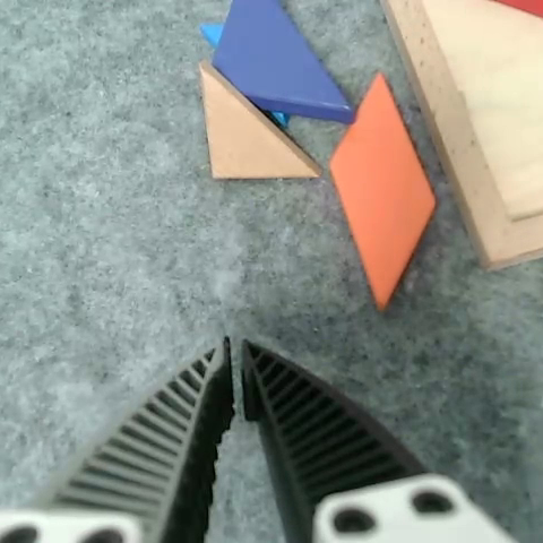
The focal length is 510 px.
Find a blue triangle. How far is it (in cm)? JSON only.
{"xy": [264, 55], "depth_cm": 15.7}
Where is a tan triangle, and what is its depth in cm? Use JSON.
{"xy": [248, 147], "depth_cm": 14.8}
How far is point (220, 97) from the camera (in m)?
0.147
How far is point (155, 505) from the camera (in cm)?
7.6
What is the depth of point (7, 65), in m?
0.175
